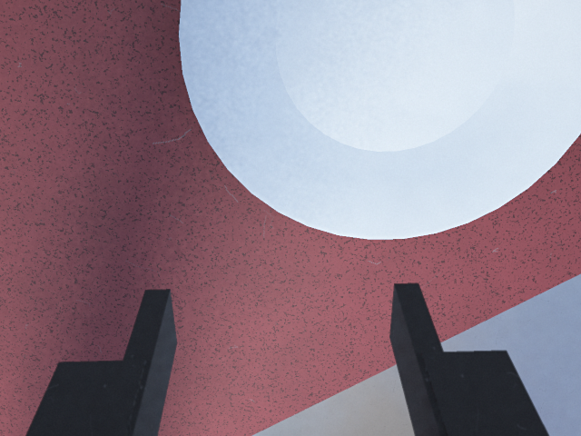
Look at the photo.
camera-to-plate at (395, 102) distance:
31.9 cm.
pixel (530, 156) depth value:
31.9 cm.
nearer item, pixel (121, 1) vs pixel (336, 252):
Pixel (121, 1).
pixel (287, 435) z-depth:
139.9 cm.
